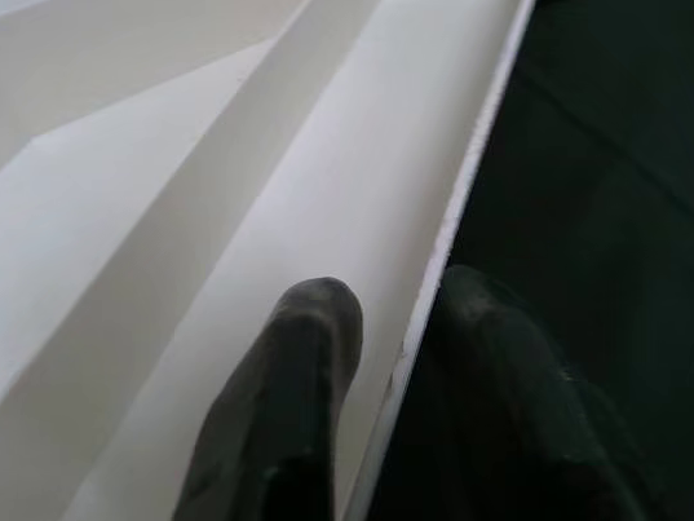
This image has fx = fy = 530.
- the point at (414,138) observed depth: 18.6cm
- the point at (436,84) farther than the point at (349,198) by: 2.8cm
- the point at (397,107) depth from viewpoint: 19.7cm
